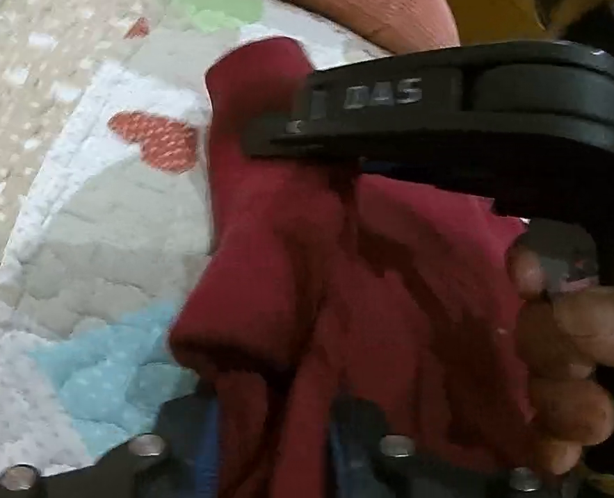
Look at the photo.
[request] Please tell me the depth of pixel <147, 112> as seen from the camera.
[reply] 18.8 cm, roughly.
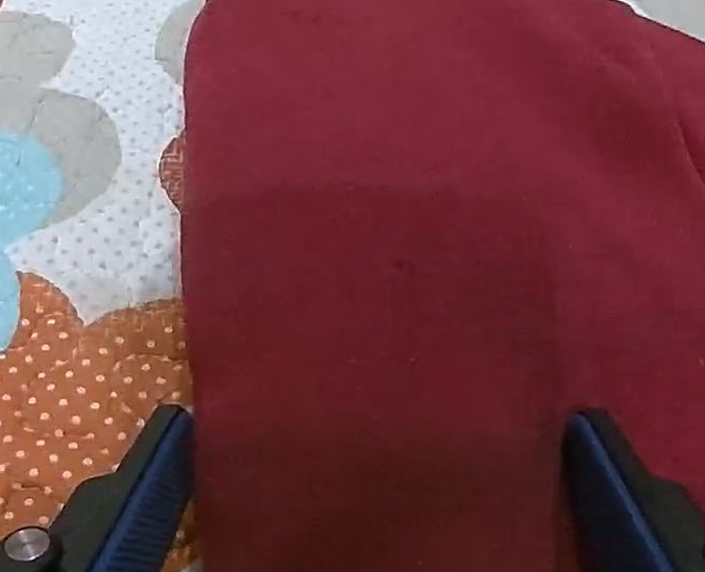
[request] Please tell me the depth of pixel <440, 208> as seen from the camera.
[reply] 12.4 cm, roughly.
